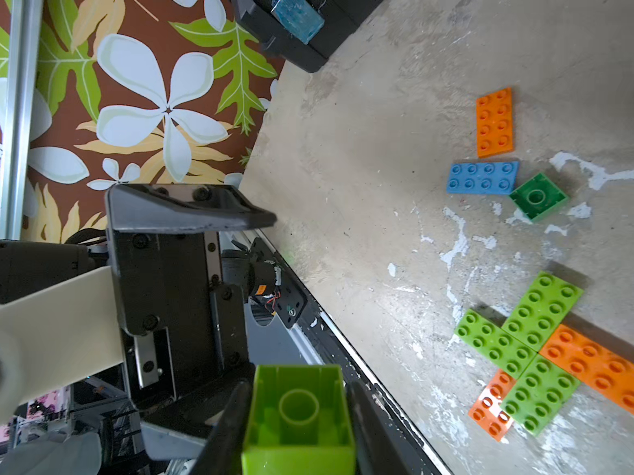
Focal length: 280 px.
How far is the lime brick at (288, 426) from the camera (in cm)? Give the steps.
Physical size ≈ 3.0 cm
Edge pixels: (245, 426), (352, 426)
Apparent size = 352 - 245 = 107 px
Depth = focal length · physical size / apparent size = 280 · 3.0 / 107 = 7.9 cm
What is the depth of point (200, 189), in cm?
15.1
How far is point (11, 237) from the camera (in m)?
0.515
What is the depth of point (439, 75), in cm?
35.3
